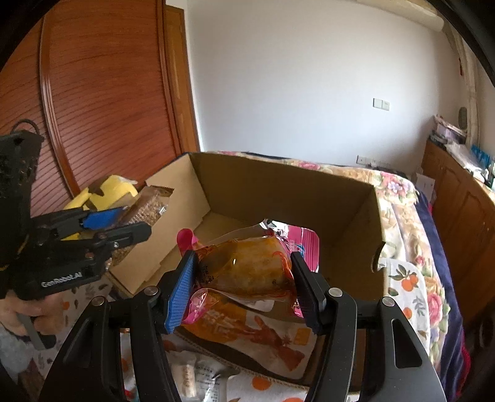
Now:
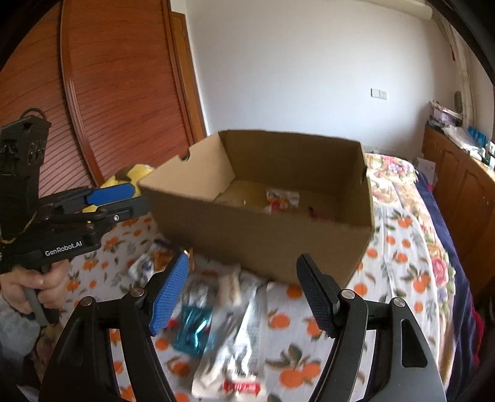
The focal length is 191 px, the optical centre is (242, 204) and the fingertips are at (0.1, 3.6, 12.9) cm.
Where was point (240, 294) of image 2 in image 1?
[196, 386]
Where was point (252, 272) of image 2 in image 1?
[213, 355]
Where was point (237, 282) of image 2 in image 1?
[192, 374]
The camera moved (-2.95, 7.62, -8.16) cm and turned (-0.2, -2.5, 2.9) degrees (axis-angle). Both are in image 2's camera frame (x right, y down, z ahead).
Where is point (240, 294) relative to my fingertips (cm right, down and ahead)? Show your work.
In image 1: (196, 386)
Lens distortion: too large to triangulate
Depth ~ 20.1 cm
Right of the camera ~ -0.2 cm
Down from the camera ~ 10.3 cm
From the fingertips = (right, down, depth) - fingertips = (-0.2, 10.3, 20.1) - (0.1, 3.6, 12.9) = (-0.3, 6.7, 7.2) cm
Between the fingers? no
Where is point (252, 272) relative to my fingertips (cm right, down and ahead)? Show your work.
In image 1: (213, 355)
Lens distortion: too large to triangulate
Depth ~ 24.7 cm
Right of the camera ~ 1.3 cm
Down from the camera ~ 9.1 cm
From the fingertips = (right, down, depth) - fingertips = (1.3, 9.1, 24.7) - (0.1, 3.6, 12.9) = (1.2, 5.5, 11.8) cm
Between the fingers? no
